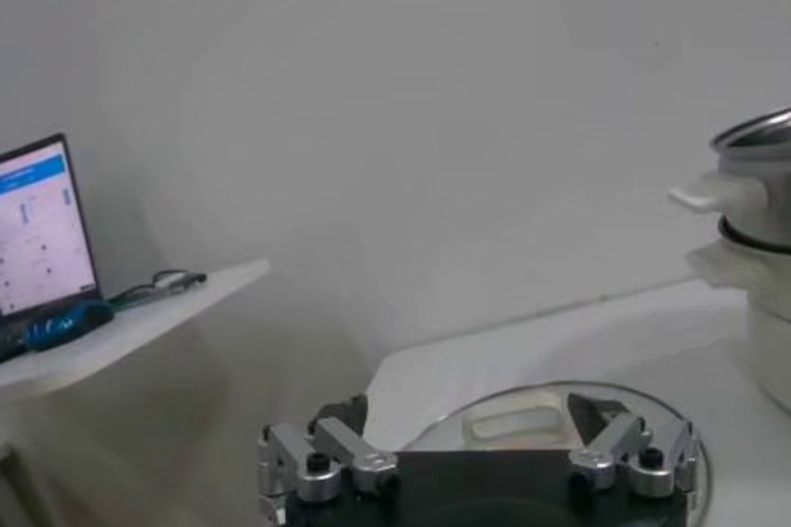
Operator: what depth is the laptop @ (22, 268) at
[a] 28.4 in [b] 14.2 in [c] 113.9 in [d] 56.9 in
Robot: [a]
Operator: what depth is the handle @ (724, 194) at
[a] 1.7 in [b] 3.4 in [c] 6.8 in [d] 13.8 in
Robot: [d]
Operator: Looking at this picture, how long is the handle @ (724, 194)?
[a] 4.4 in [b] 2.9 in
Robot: [b]
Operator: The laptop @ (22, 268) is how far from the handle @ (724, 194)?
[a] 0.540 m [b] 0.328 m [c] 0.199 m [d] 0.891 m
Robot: [d]
